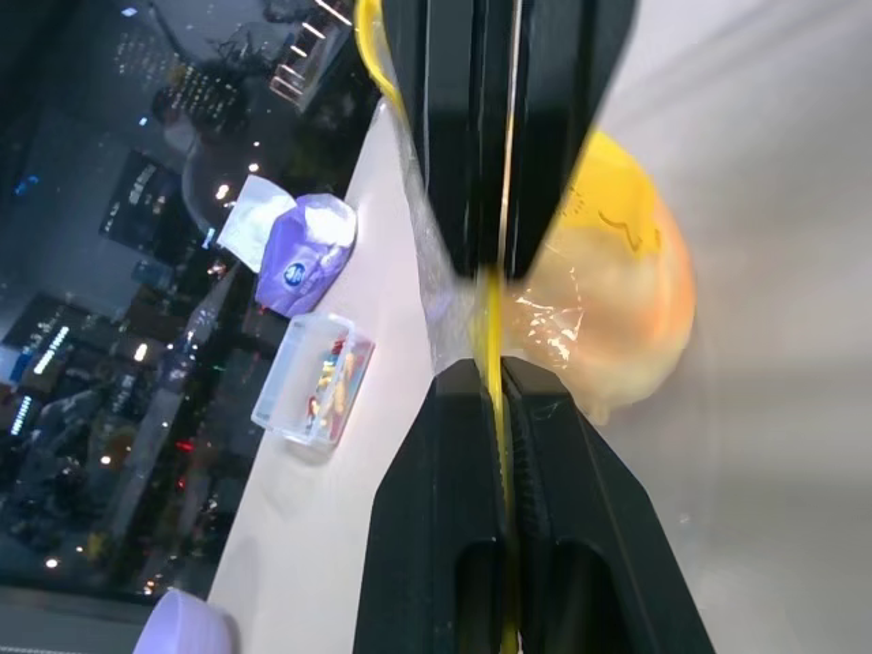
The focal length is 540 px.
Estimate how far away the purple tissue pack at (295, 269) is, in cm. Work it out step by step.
Actual span ≈ 13.4 cm
Endpoints: (275, 311), (333, 196)
Span in pixels = √((333 − 275)² + (311 − 196)²) = 129 px
Depth = focal length × actual span ÷ span in pixels = 540 × 13.4 ÷ 129 = 56.1 cm
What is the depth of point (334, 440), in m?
0.39
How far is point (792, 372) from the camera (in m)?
0.15
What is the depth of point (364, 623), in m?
0.05
